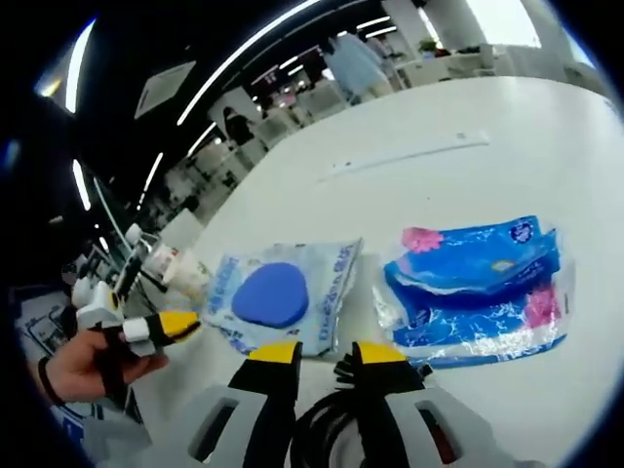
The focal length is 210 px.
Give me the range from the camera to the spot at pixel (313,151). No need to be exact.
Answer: 51 centimeters.
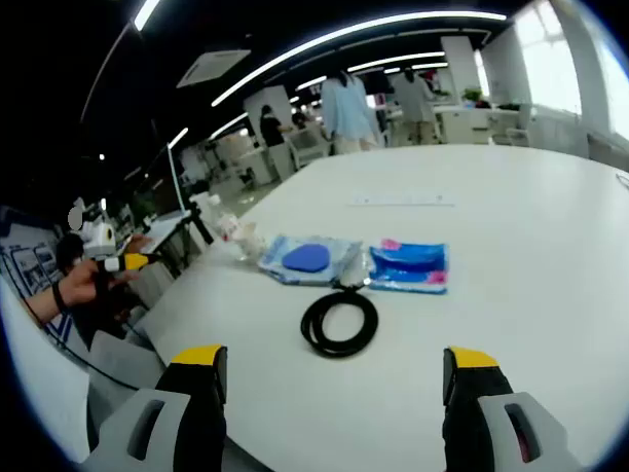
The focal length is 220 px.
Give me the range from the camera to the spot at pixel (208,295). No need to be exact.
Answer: 46 centimeters.
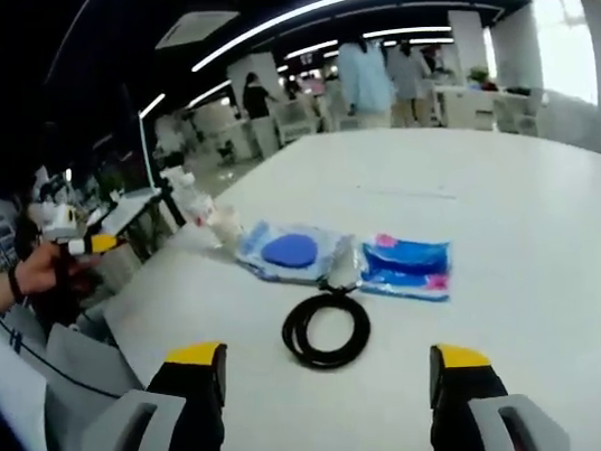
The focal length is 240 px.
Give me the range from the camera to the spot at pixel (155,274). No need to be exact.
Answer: 51 centimeters.
